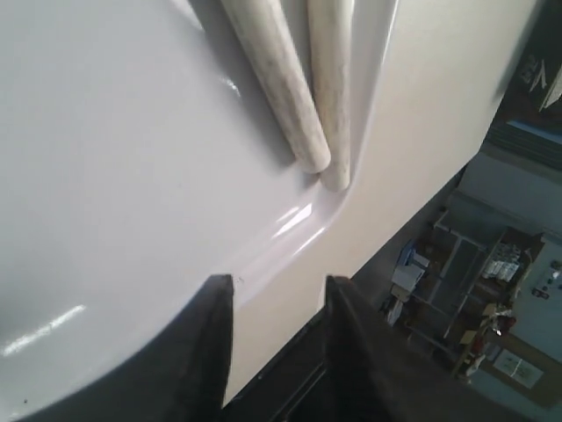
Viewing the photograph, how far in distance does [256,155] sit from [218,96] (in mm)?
36

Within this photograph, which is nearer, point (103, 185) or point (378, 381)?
point (378, 381)

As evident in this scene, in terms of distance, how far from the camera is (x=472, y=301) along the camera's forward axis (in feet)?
13.07

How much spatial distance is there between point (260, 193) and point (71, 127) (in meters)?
0.09

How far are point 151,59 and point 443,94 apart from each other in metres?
0.26

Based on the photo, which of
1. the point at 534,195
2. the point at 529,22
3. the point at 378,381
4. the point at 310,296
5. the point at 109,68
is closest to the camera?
the point at 378,381

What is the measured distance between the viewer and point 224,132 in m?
0.14

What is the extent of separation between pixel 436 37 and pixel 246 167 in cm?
16.1

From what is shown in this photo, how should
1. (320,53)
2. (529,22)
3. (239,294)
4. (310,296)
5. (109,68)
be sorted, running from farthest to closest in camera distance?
(529,22)
(310,296)
(239,294)
(320,53)
(109,68)

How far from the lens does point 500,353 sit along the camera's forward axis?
13.023 feet

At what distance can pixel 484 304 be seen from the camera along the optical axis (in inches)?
154.82

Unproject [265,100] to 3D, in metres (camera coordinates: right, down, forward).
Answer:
(-0.005, -0.031, 0.149)

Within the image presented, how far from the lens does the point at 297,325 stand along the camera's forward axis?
11.90 inches

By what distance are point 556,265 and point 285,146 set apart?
168.30 inches

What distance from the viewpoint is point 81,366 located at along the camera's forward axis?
139mm

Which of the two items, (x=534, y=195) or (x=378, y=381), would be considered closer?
(x=378, y=381)

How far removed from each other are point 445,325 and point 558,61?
13.590ft

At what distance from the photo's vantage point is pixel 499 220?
3955mm

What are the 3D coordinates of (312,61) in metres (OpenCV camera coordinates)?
(0.012, -0.045, 0.152)

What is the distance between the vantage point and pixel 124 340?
0.493ft

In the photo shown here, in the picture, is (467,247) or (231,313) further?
(467,247)

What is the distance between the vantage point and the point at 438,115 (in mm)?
336

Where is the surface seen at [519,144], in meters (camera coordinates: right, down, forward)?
(1.412, -0.276, 2.568)
